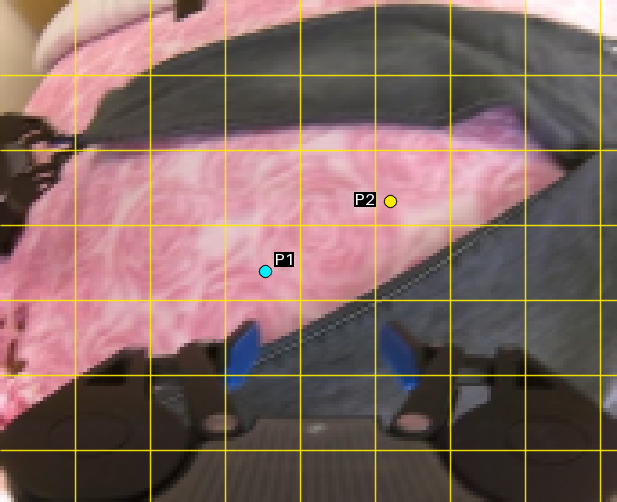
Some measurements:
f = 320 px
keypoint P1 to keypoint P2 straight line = 115 millimetres.
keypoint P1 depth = 253 millimetres.
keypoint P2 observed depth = 251 millimetres.
